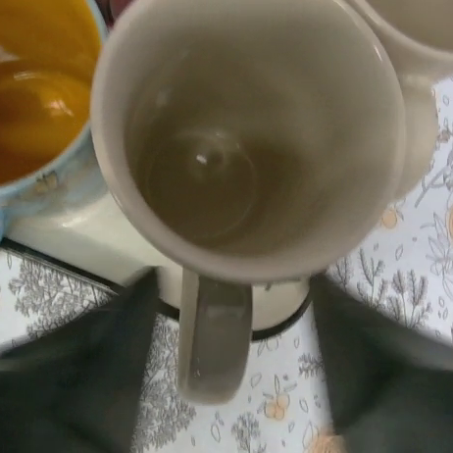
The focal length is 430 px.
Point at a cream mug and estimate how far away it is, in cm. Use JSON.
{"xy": [247, 110], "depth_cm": 19.8}
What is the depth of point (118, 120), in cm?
12.4
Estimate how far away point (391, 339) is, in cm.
8.2
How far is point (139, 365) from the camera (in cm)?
11.7
